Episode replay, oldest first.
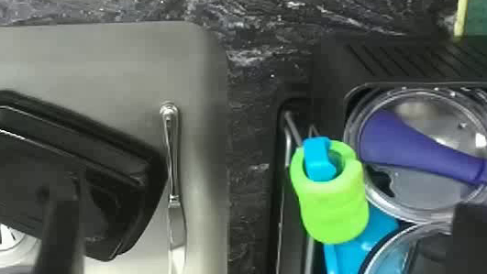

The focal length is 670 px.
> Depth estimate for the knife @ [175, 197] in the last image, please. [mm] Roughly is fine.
745
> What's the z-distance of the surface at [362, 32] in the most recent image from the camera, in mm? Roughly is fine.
551
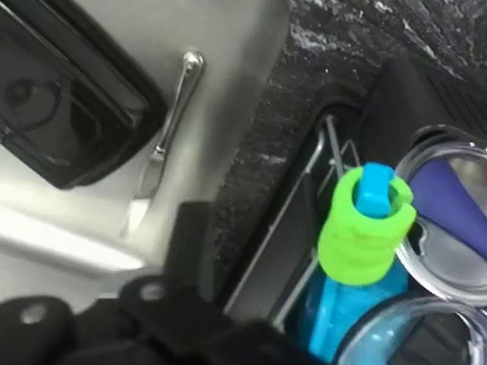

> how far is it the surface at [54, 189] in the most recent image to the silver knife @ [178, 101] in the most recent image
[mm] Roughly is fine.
172
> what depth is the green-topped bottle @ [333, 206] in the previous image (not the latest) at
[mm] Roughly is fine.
363
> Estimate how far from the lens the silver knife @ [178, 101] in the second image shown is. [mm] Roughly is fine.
637
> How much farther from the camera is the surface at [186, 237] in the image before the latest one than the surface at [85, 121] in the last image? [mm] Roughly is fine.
165
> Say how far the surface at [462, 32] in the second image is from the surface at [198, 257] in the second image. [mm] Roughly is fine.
386
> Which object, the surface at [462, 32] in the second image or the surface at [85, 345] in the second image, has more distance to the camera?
surface at [462, 32] in the second image
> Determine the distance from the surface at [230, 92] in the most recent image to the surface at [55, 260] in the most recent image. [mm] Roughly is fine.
271
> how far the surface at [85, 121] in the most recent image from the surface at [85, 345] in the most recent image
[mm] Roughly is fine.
514
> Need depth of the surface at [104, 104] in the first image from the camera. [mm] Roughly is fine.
695
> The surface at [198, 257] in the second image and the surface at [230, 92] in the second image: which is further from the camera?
surface at [230, 92] in the second image
